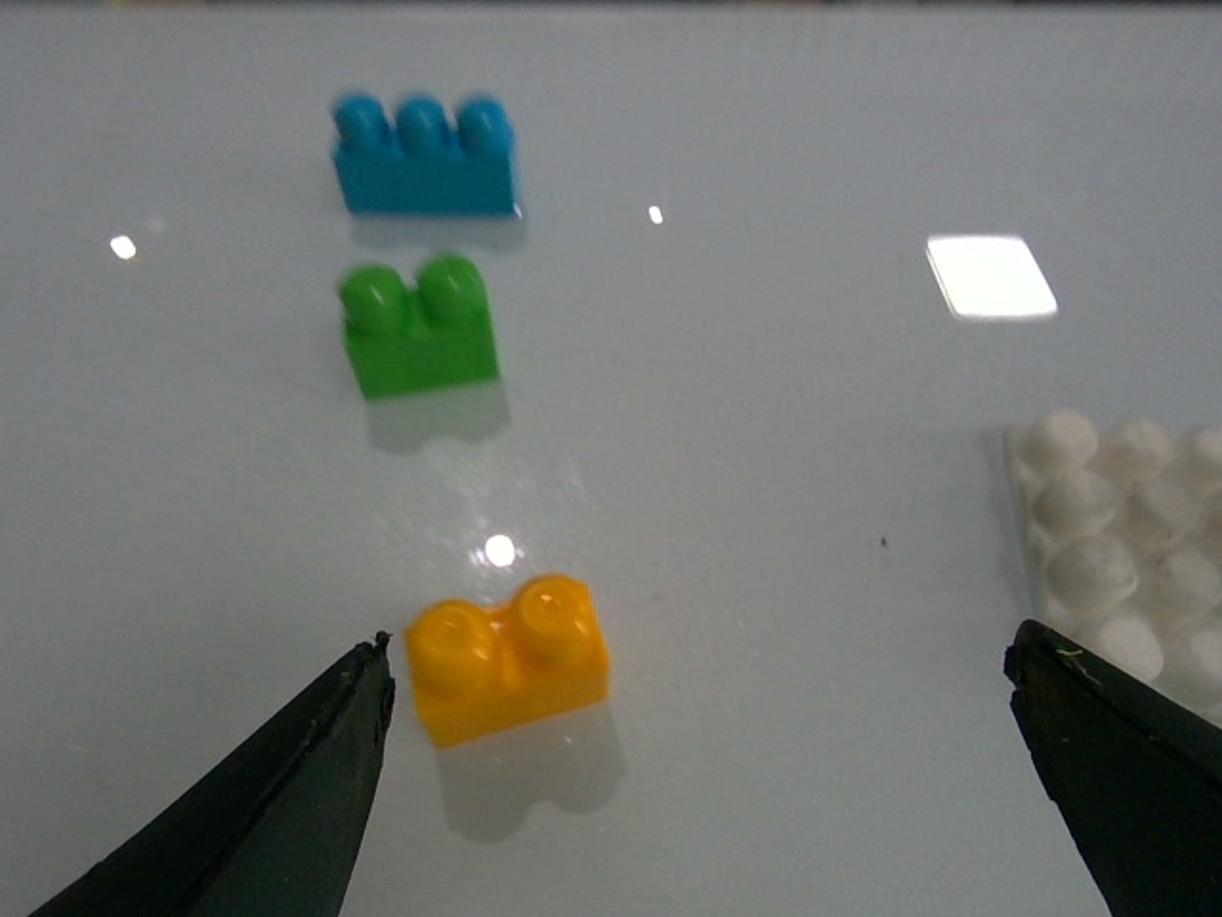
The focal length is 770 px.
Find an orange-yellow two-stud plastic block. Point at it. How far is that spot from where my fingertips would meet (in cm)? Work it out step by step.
Where the fingertips would meet: at (678, 630), depth ≈ 10.2 cm
Orange-yellow two-stud plastic block: at (506, 660), depth ≈ 23.8 cm
Ahead = object depth - fingertip depth = 23.8 - 10.2 = 13.6 cm
Right of the fingertips ≈ -4.1 cm
Down from the fingertips ≈ 3.8 cm
Straight-line distance = √(ahead² + right² + down²) = √(13.6² + (-4.1)² + 3.8²) = 14.7 cm
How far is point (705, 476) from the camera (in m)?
0.337
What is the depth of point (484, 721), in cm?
25.5
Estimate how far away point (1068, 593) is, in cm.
29.1
